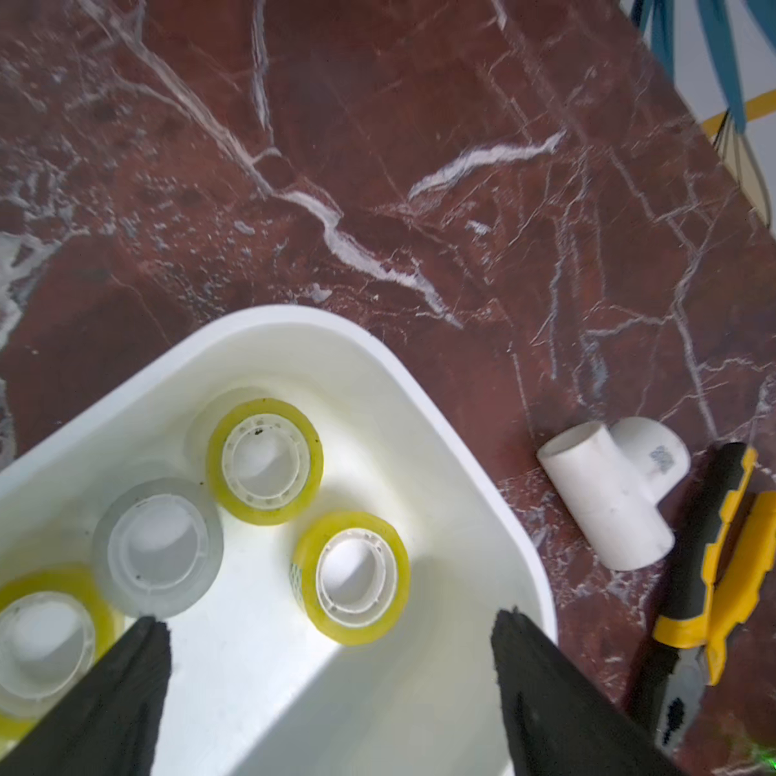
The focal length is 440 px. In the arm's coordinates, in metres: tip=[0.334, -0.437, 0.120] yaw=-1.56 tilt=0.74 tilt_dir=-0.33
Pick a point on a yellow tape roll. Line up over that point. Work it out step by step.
Yellow tape roll: pixel (65, 580)
Where the gripper would land: (262, 562)
Offset right in the picture ≈ -0.071 m
Offset up in the picture ≈ 0.000 m
Picture right, in the arm's axes = (cos(yaw), sin(yaw)) = (cos(-1.56), sin(-1.56)) = (0.011, -1.000)
Picture up, in the arm's axes = (-sin(yaw), cos(yaw)) = (1.000, 0.011)
Move = offset right × picture right + offset up × picture up = -0.071 × (0.011, -1.000) + 0.000 × (1.000, 0.011) = (-0.001, 0.071) m
Goal = tip + move = (0.334, -0.437) + (-0.001, 0.071) = (0.333, -0.366) m
Length of the move = √((-0.001)² + 0.071²) = 0.071 m
Lined up already (within 0.02 m)? 0.071 ≥ 0.02, so no
